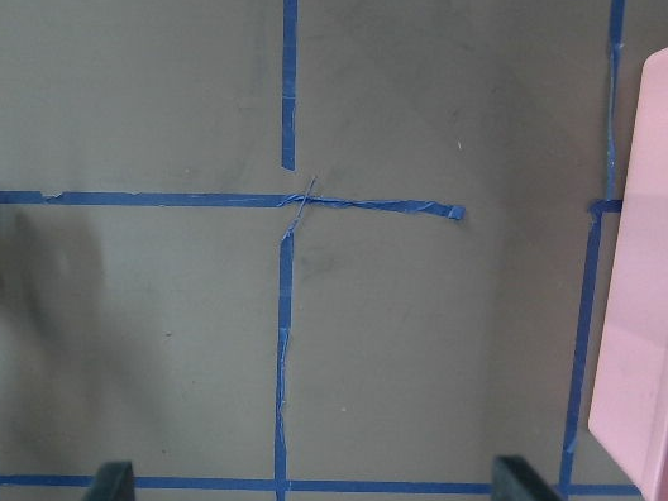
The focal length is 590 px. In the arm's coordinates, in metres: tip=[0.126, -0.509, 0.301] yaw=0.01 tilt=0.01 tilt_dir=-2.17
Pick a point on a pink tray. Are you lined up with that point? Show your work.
Pink tray: at (630, 399)
Going straight down, the gripper lands at: (286, 291)
Offset right in the image ≈ 0.240 m
Offset up in the image ≈ -0.074 m
Image right, in the arm's axes = (cos(yaw), sin(yaw)) = (cos(0.01), sin(0.01)) = (1.000, 0.010)
Image up, in the arm's axes = (-sin(yaw), cos(yaw)) = (-0.010, 1.000)
Move = offset right × image right + offset up × image up = 0.240 × (1.000, 0.010) + (-0.074) × (-0.010, 1.000) = (0.241, -0.072) m
New position = tip + move = (0.126, -0.509) + (0.241, -0.072) = (0.367, -0.581) m
Length of the move = √(0.241² + (-0.072)²) = 0.252 m
Lined up (within 0.02 m)? 0.252 ≥ 0.02, so no
